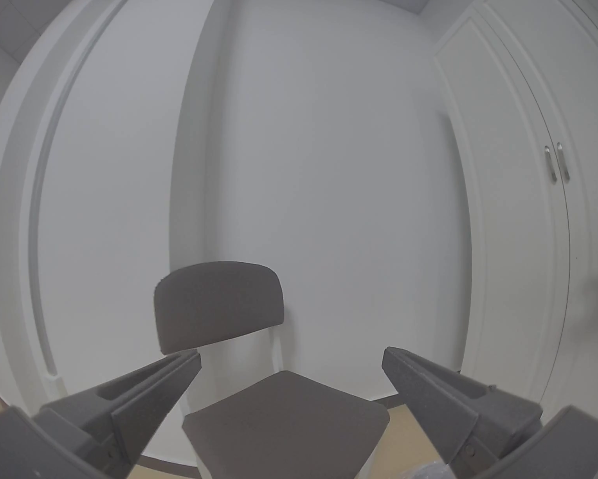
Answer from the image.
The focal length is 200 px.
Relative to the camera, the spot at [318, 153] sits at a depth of 83.7 cm.
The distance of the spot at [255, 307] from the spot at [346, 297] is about 41.2 cm.
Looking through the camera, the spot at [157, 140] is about 47.0 cm away.
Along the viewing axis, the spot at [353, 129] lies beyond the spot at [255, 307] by 31.9 cm.
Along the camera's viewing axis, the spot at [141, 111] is 46.7 cm out.
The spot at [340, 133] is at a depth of 86.1 cm.
